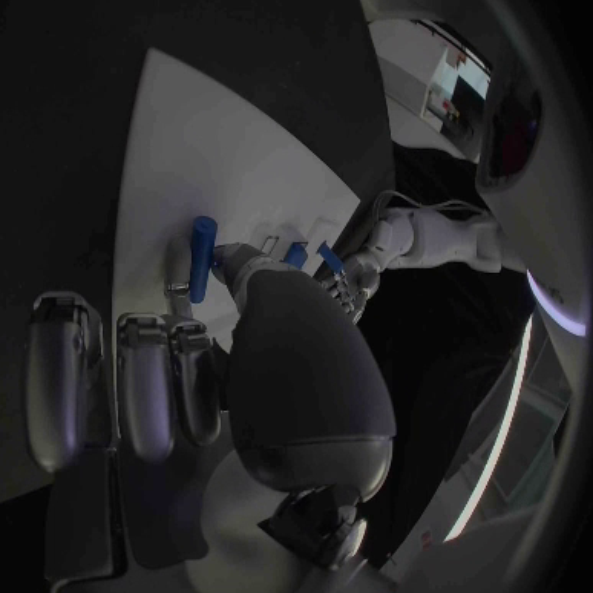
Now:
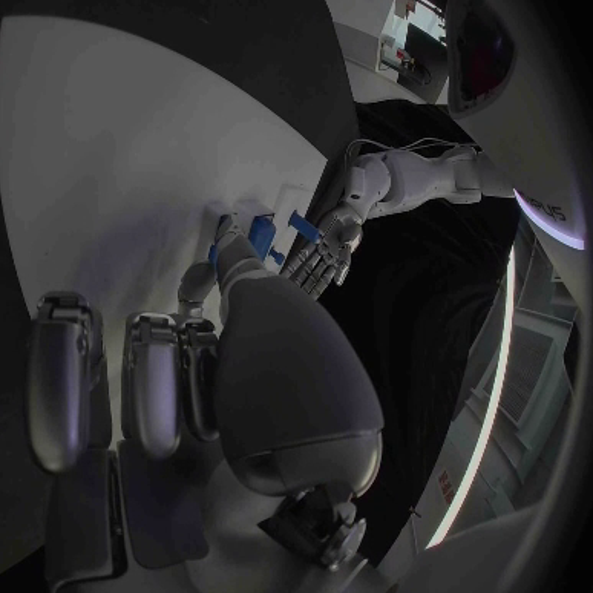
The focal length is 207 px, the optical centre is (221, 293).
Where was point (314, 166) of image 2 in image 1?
[348, 203]
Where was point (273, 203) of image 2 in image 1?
[307, 232]
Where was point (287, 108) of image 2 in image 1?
[332, 154]
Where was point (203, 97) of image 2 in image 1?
[269, 141]
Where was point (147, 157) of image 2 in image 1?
[221, 180]
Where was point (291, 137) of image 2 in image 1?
[332, 179]
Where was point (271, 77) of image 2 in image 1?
[324, 128]
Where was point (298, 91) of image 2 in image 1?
[343, 140]
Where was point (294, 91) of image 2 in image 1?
[341, 140]
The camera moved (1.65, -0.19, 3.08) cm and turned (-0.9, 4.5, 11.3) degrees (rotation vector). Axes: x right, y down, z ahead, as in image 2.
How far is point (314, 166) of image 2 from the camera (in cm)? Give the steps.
Match in image 1: (348, 203)
Lens distortion: too large to triangulate
Depth by eye ≈ 28.2 cm
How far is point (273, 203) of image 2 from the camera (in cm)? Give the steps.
Match in image 1: (307, 232)
Lens distortion: too large to triangulate
Depth by eye ≈ 23.0 cm
